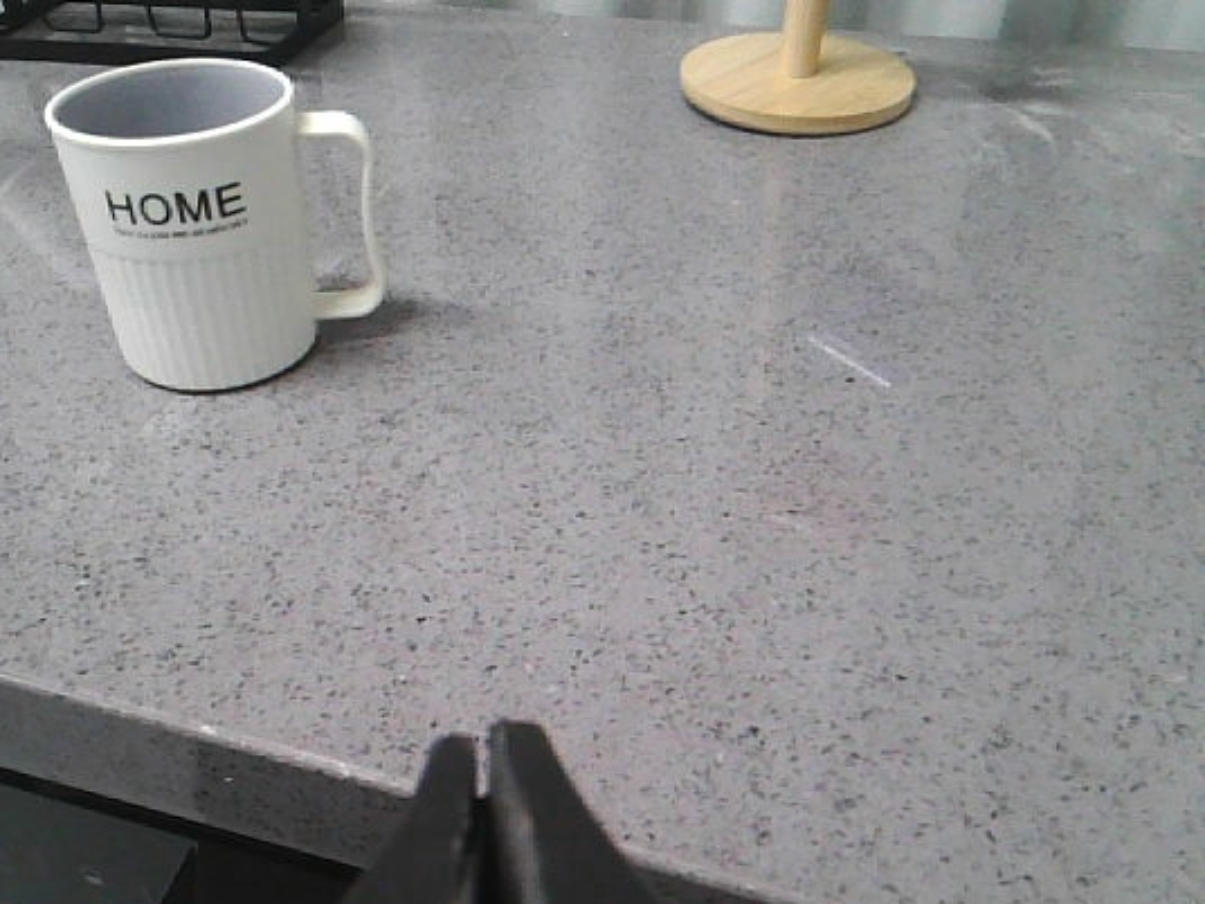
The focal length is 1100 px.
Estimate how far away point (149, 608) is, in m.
0.32
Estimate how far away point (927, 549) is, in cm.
32.9
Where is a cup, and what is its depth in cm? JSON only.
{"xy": [174, 147], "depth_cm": 34.6}
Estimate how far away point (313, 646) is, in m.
0.31
